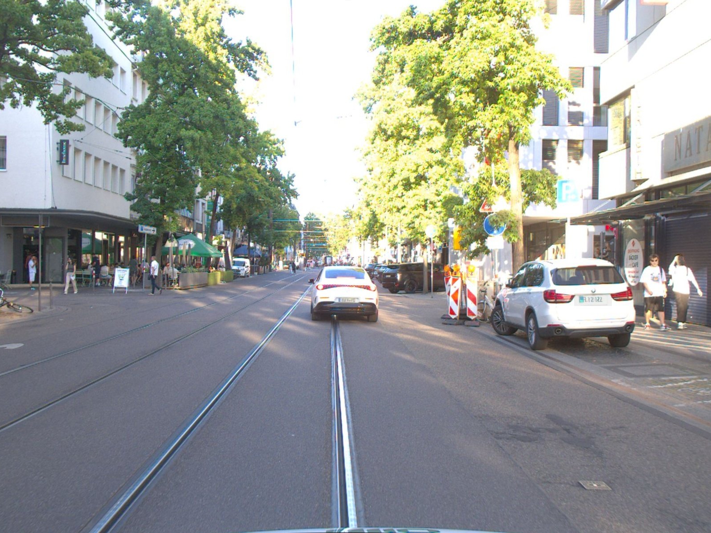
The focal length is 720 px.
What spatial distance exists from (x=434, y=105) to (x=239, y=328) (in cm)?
960

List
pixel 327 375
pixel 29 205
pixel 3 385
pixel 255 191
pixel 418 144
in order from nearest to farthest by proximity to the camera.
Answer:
pixel 3 385, pixel 327 375, pixel 29 205, pixel 418 144, pixel 255 191

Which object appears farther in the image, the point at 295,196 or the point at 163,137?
the point at 295,196

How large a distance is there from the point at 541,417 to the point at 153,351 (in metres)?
7.51

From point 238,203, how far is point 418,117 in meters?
31.3

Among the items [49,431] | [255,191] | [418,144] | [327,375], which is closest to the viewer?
[49,431]

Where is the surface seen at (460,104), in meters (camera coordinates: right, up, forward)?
(3.01, 4.44, 20.62)

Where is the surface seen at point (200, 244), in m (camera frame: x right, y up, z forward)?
(-10.91, 1.43, 50.30)

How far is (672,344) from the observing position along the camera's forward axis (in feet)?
47.4

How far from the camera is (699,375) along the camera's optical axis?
10580 millimetres

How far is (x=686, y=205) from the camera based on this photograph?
55.0ft

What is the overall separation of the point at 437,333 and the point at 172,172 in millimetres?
25943

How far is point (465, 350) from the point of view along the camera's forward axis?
13558mm

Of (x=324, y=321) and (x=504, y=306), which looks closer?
(x=504, y=306)

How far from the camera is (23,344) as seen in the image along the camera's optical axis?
13.3 meters

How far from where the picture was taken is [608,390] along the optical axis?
31.1ft

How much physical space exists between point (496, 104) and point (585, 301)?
10.2m

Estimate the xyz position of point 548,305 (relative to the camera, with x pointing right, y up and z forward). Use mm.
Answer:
(3702, -719, 13854)

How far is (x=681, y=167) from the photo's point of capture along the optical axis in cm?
1850

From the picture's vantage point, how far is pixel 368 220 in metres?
71.5

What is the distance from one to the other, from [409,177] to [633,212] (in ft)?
65.2

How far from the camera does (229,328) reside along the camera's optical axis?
16.8 meters

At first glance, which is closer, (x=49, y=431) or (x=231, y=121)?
(x=49, y=431)
